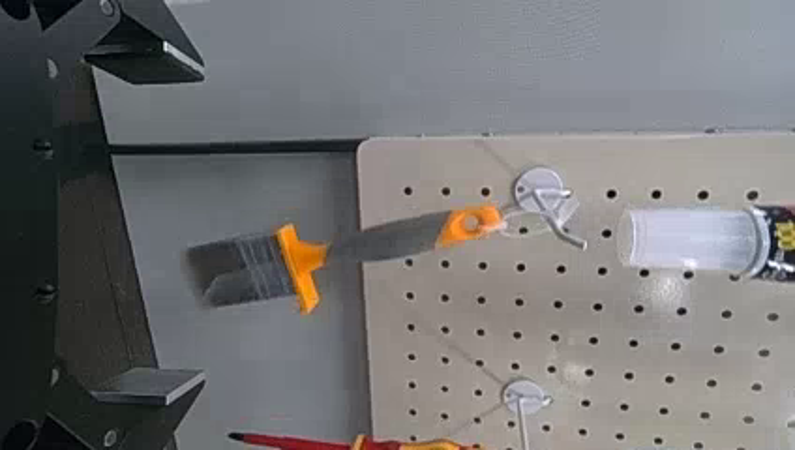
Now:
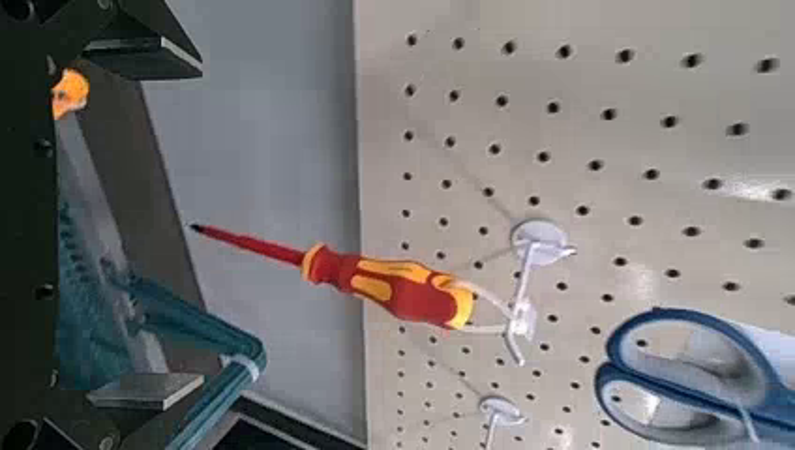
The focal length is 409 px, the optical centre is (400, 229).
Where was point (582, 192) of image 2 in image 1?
[549, 356]
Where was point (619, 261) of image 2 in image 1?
[585, 402]
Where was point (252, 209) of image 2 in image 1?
[253, 391]
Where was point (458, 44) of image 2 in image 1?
[444, 263]
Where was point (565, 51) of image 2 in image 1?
[521, 266]
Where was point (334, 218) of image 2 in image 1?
[339, 391]
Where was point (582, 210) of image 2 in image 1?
[551, 369]
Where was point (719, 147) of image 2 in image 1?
[631, 320]
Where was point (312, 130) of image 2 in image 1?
[317, 320]
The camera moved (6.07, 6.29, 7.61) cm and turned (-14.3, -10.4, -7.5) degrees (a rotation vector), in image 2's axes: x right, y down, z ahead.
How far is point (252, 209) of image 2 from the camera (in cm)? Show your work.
Same point in image 1: (253, 391)
Lens distortion: small
With the camera's turn undone = (253, 391) rotated by (14.3, 10.4, 7.5) degrees = (327, 263)
Parallax in x = 327 - 252 = 75 px
Pixels from centre = 327 - 400 = -73 px
Depth = (focal length * move right - pixels from centre * move ahead) / parallax = (409 * 6.07 - (-73) * 7.61) / 75 = (2482.63 - (-555.53)) / 75 = 3038.16 / 75 = 40.5 cm
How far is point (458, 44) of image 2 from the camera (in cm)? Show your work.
Same point in image 1: (444, 263)
Lens distortion: small
With the camera's turn undone = (444, 263) rotated by (14.3, 10.4, 7.5) degrees = (524, 170)
Parallax in y = 170 - 44 = 126 px
Pixels from centre = 170 - 229 = -59 px
Depth = (focal length * move down - pixels from centre * move ahead) / parallax = (409 * 6.29 - (-59) * 7.61) / 126 = (2572.61 - (-448.99)) / 126 = 3021.6 / 126 = 24.0 cm
